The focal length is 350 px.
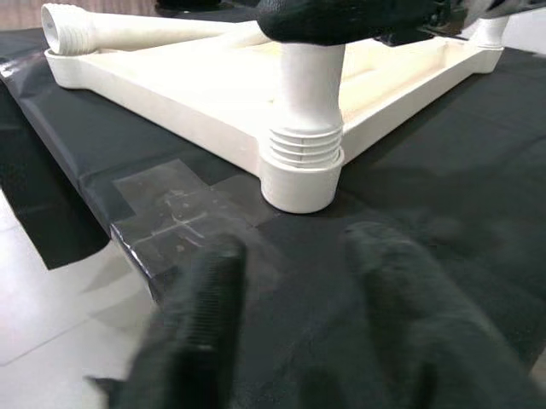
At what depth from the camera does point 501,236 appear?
8.62 inches

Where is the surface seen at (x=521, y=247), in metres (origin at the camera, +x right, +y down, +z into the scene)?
(0.153, 0.029, 0.213)

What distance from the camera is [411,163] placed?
281 millimetres

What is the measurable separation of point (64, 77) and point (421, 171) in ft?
1.26

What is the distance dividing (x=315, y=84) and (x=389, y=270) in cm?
13.1

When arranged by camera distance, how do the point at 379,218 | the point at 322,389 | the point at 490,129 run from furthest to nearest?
the point at 490,129 → the point at 379,218 → the point at 322,389

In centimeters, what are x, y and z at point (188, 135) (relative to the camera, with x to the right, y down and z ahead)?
(-7.4, -5.6, 29.4)

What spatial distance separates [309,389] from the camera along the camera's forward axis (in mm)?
146

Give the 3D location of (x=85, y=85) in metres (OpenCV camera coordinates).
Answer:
(-0.214, -0.130, 0.384)

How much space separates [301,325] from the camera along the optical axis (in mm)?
167

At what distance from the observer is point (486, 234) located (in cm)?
22.0

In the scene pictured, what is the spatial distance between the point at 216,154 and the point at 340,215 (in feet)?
0.39

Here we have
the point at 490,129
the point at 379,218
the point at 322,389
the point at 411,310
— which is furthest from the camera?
the point at 490,129

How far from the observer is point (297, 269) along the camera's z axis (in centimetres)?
19.2

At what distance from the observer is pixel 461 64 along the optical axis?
1.423 feet

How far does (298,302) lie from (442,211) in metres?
0.13

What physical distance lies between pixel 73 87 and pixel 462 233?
411mm

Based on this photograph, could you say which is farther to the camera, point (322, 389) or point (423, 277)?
point (322, 389)

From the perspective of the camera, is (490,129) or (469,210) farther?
(490,129)

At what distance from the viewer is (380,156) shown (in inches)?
11.23

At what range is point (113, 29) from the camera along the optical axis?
39.6 centimetres

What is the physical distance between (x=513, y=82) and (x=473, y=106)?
0.462ft
